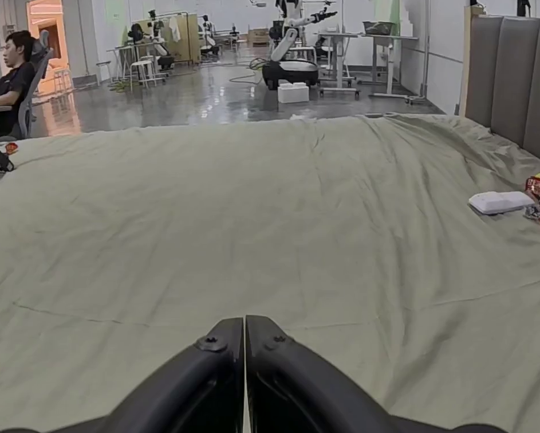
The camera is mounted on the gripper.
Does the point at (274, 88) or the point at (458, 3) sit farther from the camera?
the point at (274, 88)

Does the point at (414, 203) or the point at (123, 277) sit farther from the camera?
the point at (414, 203)

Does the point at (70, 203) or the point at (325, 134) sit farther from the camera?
the point at (325, 134)

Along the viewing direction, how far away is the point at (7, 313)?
31.3 centimeters

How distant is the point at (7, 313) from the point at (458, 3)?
309.1 centimeters

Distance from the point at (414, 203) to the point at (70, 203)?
63.1 centimeters

